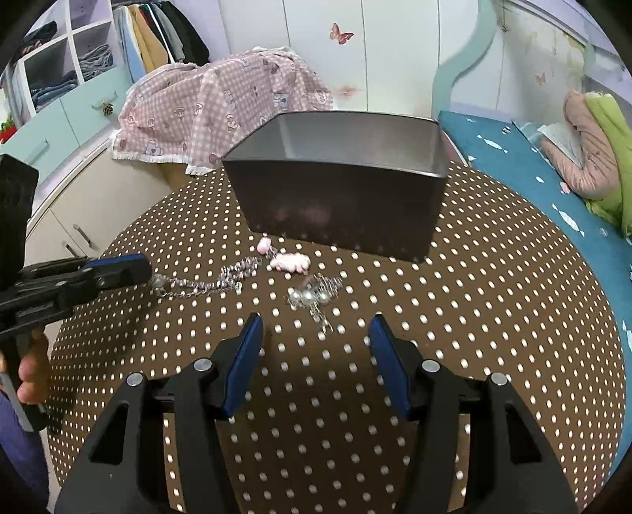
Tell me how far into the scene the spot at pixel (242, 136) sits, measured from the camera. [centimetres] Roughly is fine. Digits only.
67
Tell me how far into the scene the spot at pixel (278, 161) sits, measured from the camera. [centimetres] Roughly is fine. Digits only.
13
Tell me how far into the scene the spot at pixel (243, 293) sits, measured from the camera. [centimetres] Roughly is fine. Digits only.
16
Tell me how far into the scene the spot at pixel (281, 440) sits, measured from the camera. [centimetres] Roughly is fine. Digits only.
10
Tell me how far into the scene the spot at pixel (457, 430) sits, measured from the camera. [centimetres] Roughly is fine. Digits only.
4
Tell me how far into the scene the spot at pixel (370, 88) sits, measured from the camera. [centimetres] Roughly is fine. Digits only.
108
